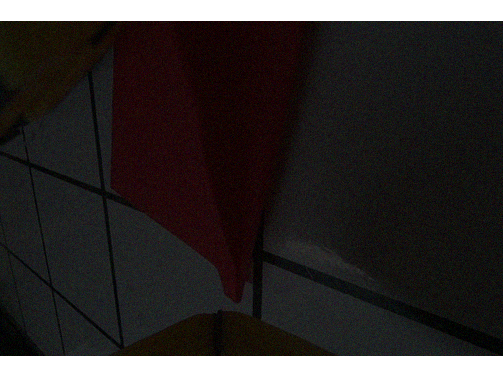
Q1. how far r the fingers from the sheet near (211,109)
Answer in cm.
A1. 6.4 cm

